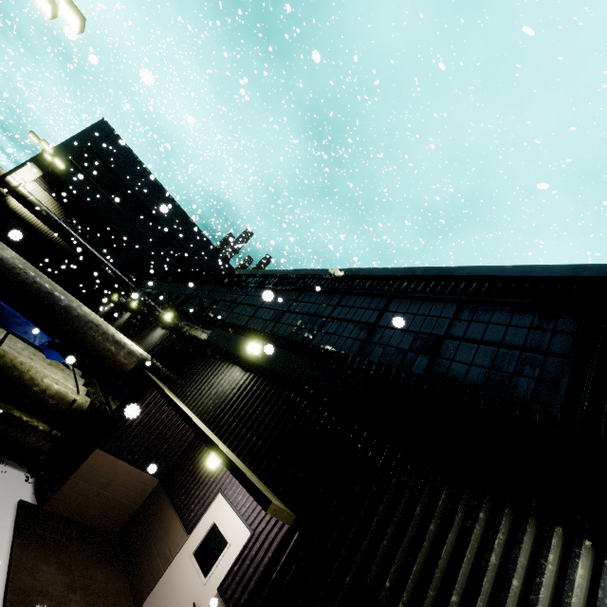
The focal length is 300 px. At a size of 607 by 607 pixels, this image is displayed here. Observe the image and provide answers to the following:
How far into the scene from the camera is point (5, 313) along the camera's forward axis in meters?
9.88

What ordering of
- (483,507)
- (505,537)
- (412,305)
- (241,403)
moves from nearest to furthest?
(505,537), (483,507), (412,305), (241,403)

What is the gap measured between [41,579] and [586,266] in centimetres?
970

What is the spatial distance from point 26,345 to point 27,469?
4.07 m

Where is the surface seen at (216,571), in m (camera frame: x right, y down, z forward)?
(-1.65, 5.11, 5.79)

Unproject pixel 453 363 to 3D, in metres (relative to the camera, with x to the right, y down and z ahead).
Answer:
(2.01, 0.81, 4.06)

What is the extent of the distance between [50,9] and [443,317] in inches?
553

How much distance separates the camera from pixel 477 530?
2666 millimetres

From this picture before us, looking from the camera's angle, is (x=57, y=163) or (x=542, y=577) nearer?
(x=542, y=577)

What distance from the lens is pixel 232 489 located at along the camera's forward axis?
6871mm

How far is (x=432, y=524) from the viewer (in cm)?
287

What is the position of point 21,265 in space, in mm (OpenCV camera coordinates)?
(-6929, -943, 7453)

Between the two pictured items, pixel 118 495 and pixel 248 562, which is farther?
pixel 118 495

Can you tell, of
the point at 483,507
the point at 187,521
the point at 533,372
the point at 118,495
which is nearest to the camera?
the point at 483,507

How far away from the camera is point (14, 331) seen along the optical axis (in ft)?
32.8

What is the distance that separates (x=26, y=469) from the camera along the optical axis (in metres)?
7.79

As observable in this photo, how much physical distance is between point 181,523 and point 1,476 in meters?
4.26

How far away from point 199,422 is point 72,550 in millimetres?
4237

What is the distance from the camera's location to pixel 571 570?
2236 mm

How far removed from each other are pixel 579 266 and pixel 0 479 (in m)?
11.6

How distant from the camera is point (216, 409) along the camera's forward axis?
5926 mm

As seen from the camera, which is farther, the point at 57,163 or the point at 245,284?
the point at 57,163

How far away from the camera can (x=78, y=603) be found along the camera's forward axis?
17.6 feet
